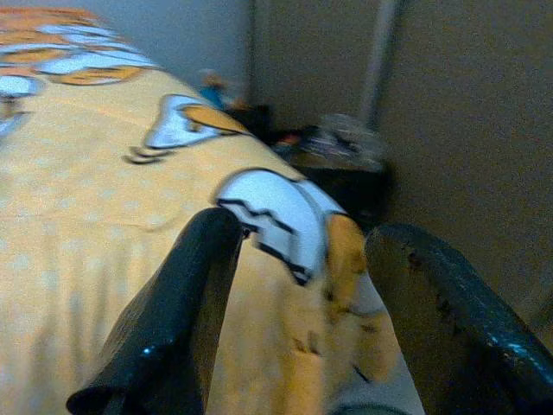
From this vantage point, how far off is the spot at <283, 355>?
13.0in

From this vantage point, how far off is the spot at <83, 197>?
11.7in

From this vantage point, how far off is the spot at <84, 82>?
20.4in

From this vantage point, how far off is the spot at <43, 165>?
12.8in

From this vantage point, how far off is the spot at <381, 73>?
41.2in

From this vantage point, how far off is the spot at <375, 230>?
4.1in

